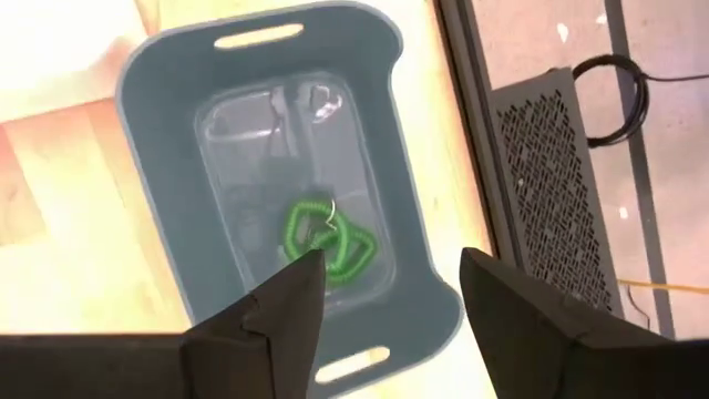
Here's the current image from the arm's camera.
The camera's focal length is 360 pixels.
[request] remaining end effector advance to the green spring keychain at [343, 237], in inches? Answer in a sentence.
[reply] The along-axis distance from the fingertips to the green spring keychain at [343, 237] works out to 5 in.
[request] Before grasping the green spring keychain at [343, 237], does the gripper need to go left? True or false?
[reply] true
